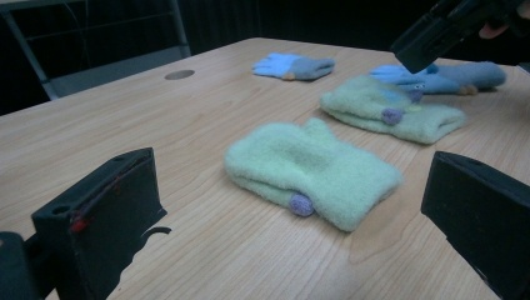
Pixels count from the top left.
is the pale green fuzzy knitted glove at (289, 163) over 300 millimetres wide no
